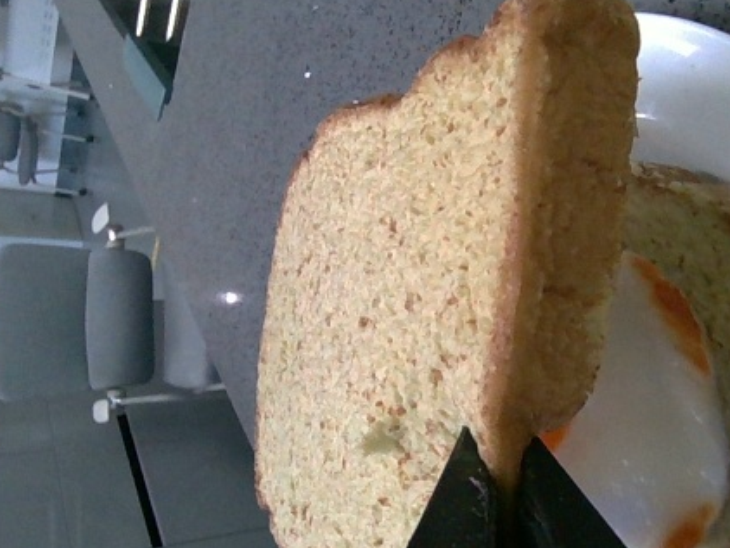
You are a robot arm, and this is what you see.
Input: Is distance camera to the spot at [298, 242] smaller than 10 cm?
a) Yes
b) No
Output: b
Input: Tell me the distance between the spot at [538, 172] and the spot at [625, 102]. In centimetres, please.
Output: 1.5 cm
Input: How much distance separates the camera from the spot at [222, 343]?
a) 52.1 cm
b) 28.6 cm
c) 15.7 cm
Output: a
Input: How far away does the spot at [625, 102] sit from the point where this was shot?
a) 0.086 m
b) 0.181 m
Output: a
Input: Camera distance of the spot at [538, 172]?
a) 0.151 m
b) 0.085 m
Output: b
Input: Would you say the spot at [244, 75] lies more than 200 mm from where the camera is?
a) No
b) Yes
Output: b
